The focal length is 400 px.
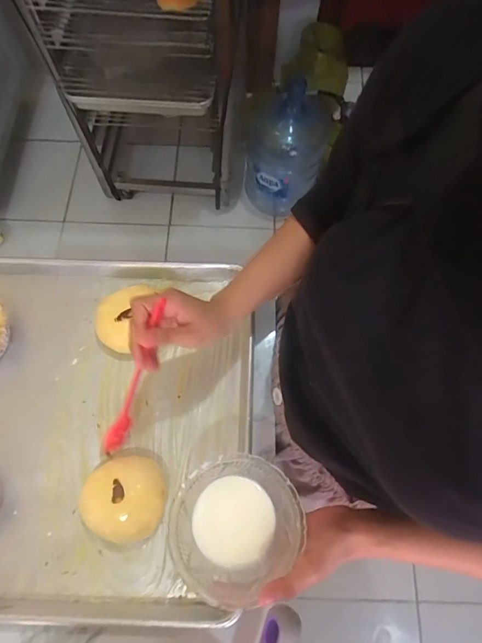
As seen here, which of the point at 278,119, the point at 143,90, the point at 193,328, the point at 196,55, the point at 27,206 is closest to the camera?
the point at 193,328

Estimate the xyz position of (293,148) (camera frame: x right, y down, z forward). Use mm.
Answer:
(164, -536, 1247)

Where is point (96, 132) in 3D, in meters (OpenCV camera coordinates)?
(-0.445, -0.583, 1.241)

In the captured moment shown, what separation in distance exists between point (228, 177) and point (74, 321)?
0.940 meters

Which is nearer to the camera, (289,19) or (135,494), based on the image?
(135,494)

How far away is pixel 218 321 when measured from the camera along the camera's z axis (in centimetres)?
42.0

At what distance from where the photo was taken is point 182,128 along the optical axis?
126.6 centimetres

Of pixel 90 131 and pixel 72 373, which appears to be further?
pixel 90 131

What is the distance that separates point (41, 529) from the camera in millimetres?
445

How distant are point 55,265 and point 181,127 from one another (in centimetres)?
90.0

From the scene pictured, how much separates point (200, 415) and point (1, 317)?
0.278 m

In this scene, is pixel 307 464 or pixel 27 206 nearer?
pixel 307 464

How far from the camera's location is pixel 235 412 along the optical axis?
0.484 m

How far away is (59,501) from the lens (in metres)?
0.455

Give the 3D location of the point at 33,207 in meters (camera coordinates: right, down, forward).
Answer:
(-0.815, -0.446, 1.580)

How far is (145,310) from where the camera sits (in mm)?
374

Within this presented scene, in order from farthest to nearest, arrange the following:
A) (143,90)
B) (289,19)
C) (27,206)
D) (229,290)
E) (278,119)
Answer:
(27,206), (289,19), (278,119), (143,90), (229,290)

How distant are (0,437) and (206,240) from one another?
1.067 metres

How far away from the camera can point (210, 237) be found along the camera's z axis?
4.759ft

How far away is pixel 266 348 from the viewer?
1.691 ft

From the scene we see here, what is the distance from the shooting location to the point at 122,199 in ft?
4.962

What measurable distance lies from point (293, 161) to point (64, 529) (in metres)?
1.178

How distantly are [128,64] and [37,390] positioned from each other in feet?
2.966
